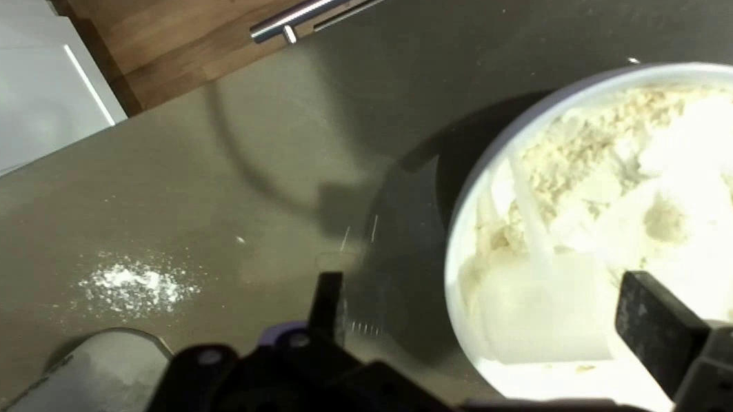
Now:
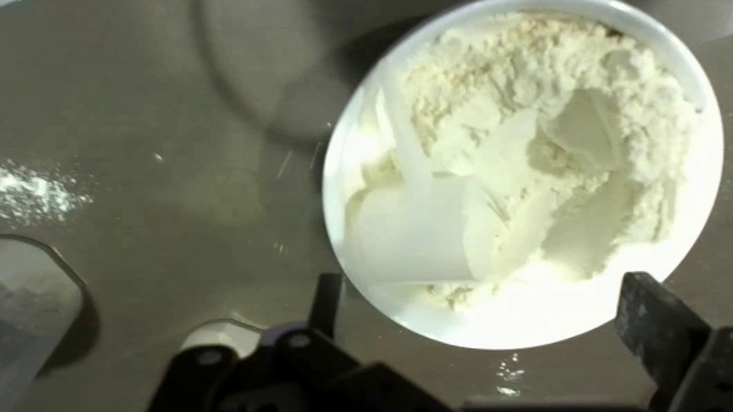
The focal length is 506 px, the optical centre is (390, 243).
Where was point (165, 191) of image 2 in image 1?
[269, 277]
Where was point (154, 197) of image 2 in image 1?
[258, 284]
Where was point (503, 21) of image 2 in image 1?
[621, 97]
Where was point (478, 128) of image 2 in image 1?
[597, 201]
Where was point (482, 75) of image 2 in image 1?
[601, 149]
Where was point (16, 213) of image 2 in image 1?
[128, 306]
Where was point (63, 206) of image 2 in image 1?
[172, 297]
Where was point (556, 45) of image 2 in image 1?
[681, 115]
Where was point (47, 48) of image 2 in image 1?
[168, 152]
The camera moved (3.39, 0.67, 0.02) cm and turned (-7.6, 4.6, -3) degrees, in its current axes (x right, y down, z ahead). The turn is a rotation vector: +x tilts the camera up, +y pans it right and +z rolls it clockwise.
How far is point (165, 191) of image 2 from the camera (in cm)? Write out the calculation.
In image 1: (269, 277)
Lens distortion: small
Corrected for the turn = (269, 277) rotated by (7.6, -4.6, 3) degrees = (225, 202)
Disparity in x = 225 − 165 = 60 px
Pixels from centre = 225 − 390 = -165 px
Depth = (focal length × move right − pixels from centre × move ahead) ÷ disparity = (506 × 3.39 − (-165) × 0.02) ÷ 60 = (1715.34 − (-3.3)) ÷ 60 = 1718.64 ÷ 60 = 28.6 cm
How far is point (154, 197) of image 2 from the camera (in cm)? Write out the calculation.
In image 1: (258, 284)
Lens distortion: small
Corrected for the turn = (258, 284) rotated by (7.6, -4.6, 3) degrees = (213, 209)
Disparity in x = 213 − 154 = 59 px
Pixels from centre = 213 − 390 = -177 px
Depth = (focal length × move right − pixels from centre × move ahead) ÷ disparity = (506 × 3.39 − (-177) × 0.02) ÷ 59 = (1715.34 − (-3.54)) ÷ 59 = 1718.88 ÷ 59 = 29.1 cm
